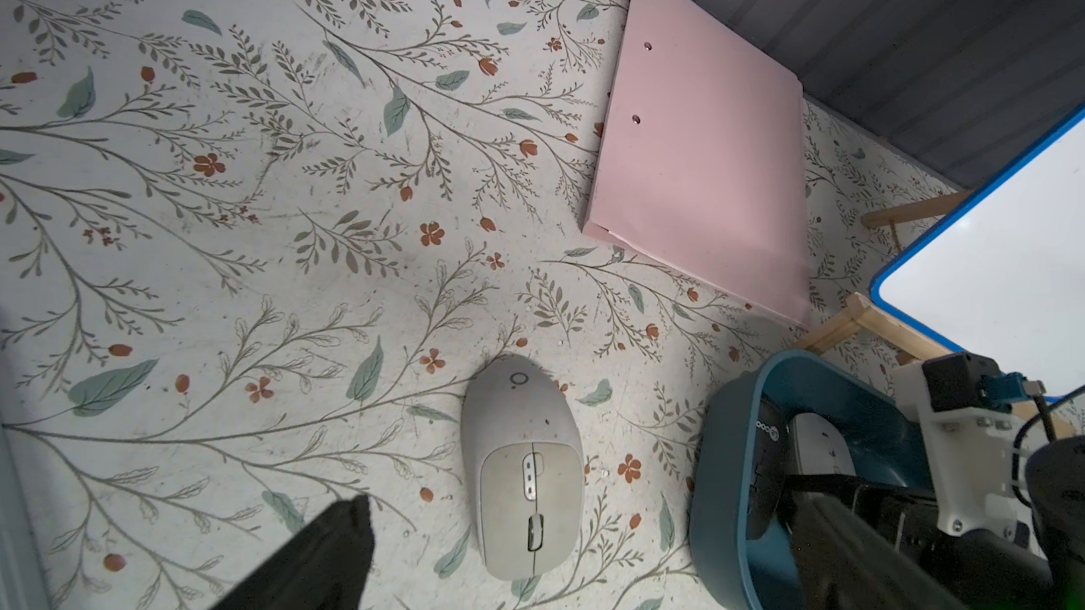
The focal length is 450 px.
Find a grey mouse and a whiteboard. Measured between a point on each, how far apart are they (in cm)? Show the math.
Grey mouse: pixel (521, 443), depth ≈ 24.2 cm
Whiteboard: pixel (1061, 278), depth ≈ 30.6 cm
Difference across the image ≈ 36.9 cm
Depth difference = 30.6 − 24.2 = 6.4 cm
Total distance = √(difference across the image² + depth difference²) = √(36.9² + 6.4²) = 37.5 cm
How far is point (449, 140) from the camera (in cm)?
33.0
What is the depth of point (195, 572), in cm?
20.2
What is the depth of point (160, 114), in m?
0.260
